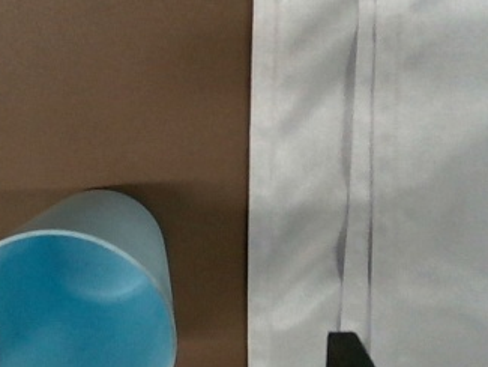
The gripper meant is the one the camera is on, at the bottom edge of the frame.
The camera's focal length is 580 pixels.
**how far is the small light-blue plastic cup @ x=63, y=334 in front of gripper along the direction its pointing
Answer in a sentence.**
The forward offset of the small light-blue plastic cup @ x=63, y=334 from the gripper's fingertips along the tool axis is 8.3 cm.

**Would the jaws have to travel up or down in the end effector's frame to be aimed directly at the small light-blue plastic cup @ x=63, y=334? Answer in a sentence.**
In the gripper's own frame, pointing straight at the small light-blue plastic cup @ x=63, y=334 requires the gripper to move down.

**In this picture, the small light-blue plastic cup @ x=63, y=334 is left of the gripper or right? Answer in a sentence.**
With the gripper as reference, the small light-blue plastic cup @ x=63, y=334 sits to the left.

